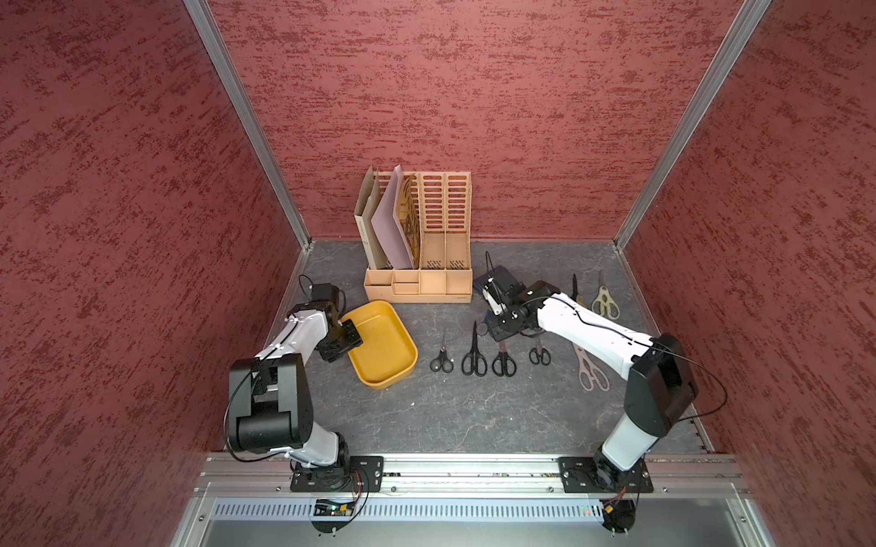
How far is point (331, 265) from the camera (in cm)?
116.1
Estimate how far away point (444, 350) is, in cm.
95.2
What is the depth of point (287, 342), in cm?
52.5
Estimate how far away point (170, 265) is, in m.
0.666
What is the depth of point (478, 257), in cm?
119.2
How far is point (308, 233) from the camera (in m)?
1.251
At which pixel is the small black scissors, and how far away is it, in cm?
(441, 363), 92.9 cm
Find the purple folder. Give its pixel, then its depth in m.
(384, 221), 0.957 m
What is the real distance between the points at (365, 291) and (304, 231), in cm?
41.6
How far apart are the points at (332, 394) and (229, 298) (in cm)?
36.3
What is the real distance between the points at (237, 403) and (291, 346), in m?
0.099
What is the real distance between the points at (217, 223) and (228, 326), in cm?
26.0
